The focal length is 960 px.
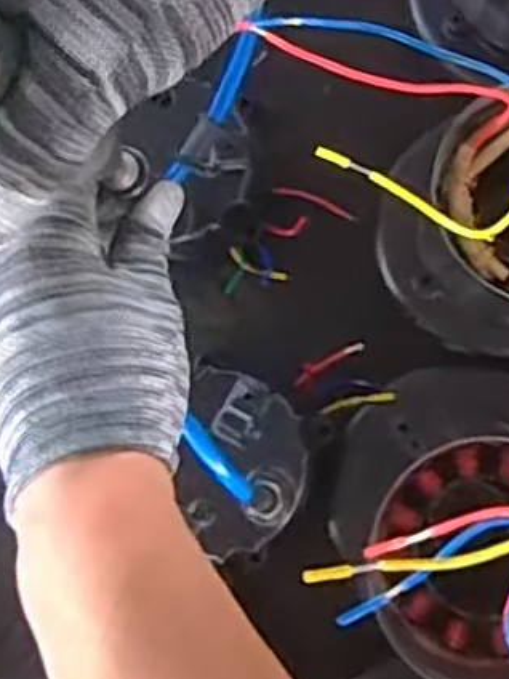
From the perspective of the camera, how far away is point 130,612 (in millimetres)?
308

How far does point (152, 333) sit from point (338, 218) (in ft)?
0.668

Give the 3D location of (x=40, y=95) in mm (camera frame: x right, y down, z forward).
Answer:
(-52, -59, 230)

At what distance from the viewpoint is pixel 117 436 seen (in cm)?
34.4

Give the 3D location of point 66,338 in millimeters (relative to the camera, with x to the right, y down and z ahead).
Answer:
(-66, -2, 350)

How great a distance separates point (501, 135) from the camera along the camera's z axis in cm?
39.0

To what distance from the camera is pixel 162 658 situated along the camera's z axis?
29.8 cm

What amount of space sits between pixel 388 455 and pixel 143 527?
0.199 meters

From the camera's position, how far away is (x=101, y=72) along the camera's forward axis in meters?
0.230

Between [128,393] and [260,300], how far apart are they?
21.9 centimetres

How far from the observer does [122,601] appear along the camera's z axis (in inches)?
12.23

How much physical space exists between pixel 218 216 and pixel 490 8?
0.192m

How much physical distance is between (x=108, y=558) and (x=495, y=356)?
26.5 cm

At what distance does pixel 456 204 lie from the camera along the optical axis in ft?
1.303

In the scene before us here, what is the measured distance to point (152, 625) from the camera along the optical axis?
0.306m

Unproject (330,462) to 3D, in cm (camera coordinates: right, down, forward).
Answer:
(4.2, 6.5, 53.9)

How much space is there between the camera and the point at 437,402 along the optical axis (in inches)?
19.94

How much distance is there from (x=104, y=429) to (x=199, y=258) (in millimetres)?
224
